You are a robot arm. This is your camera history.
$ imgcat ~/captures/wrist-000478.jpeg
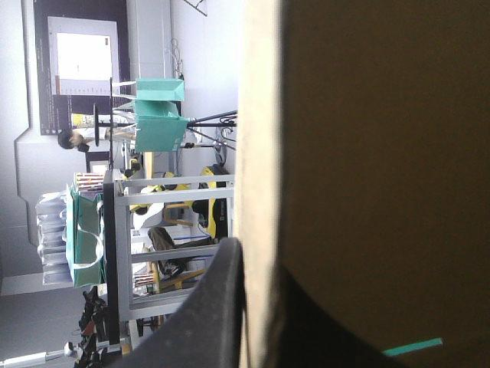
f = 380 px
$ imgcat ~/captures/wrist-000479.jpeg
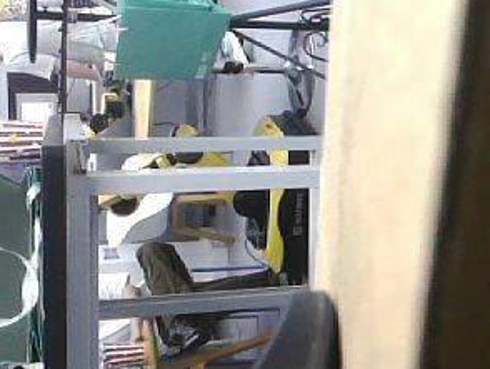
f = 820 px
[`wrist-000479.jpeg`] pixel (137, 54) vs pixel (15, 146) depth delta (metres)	0.64
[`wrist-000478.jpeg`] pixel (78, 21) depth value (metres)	5.55
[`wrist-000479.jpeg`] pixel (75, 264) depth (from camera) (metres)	1.95
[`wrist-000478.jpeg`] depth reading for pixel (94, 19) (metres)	5.59
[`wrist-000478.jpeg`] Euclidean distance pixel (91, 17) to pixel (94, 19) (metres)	0.04
